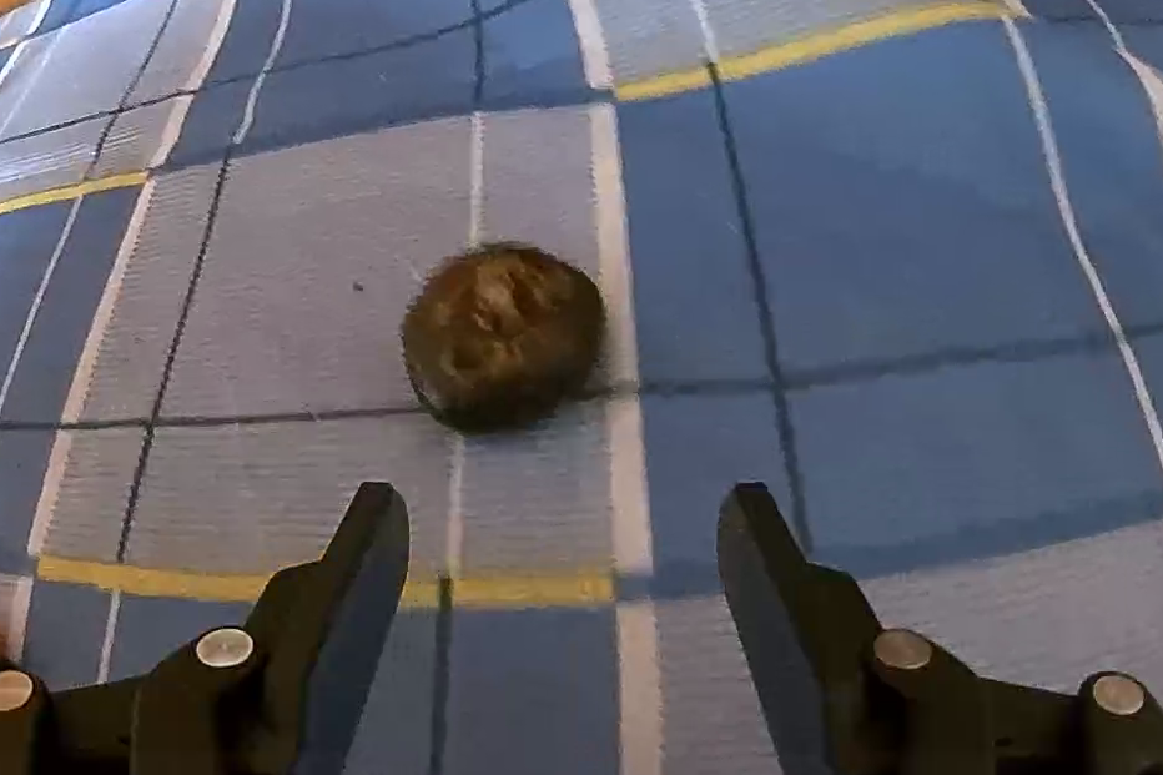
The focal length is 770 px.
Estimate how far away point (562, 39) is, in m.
0.25
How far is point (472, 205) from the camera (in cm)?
22.5
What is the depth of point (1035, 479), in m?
0.15
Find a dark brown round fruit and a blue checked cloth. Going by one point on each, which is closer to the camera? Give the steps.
Dark brown round fruit: pixel (504, 327), depth ≈ 16.9 cm
Blue checked cloth: pixel (1003, 197), depth ≈ 19.1 cm
Depths: 16.9 < 19.1
Closer to the camera: dark brown round fruit
